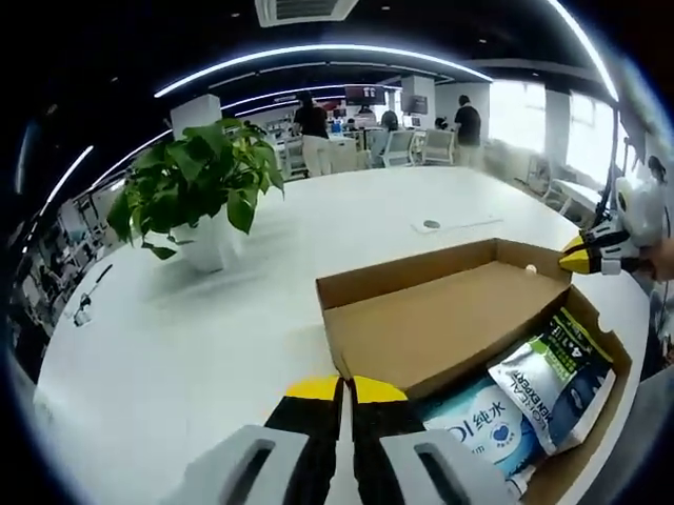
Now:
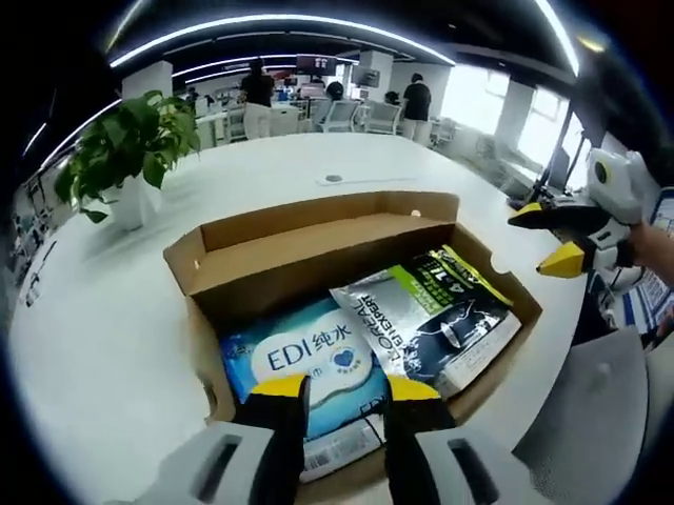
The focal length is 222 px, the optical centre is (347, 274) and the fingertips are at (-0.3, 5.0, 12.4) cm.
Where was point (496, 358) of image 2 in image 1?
[602, 411]
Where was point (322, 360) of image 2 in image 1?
[484, 438]
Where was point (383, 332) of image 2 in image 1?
[534, 406]
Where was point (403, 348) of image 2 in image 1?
[548, 417]
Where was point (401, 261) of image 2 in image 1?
[537, 332]
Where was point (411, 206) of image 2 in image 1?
[524, 260]
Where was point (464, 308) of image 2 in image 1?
[584, 372]
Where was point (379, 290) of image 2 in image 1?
[526, 366]
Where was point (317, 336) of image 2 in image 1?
[477, 415]
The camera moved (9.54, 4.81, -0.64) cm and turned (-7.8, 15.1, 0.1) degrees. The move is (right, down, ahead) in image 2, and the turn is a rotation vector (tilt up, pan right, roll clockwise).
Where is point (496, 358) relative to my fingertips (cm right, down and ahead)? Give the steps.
Match in image 1: (602, 411)
Lens distortion: too large to triangulate
Estimated depth ≈ 15.7 cm
Right of the camera ≈ 13.4 cm
Down from the camera ≈ 7.6 cm
From the fingertips = (right, down, depth) − fingertips = (13.4, 7.6, 15.7) − (-0.3, 5.0, 12.4) = (13.7, 2.6, 3.3) cm
If I closed now, would that point be between the fingertips? no
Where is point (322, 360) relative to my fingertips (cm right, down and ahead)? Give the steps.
Match in image 1: (484, 438)
Lens distortion: too large to triangulate
Estimated depth ≈ 16.8 cm
Right of the camera ≈ -2.0 cm
Down from the camera ≈ 6.9 cm
From the fingertips = (right, down, depth) − fingertips = (-2.0, 6.9, 16.8) − (-0.3, 5.0, 12.4) = (-1.7, 1.9, 4.4) cm
If I closed now, would that point be between the fingertips? no
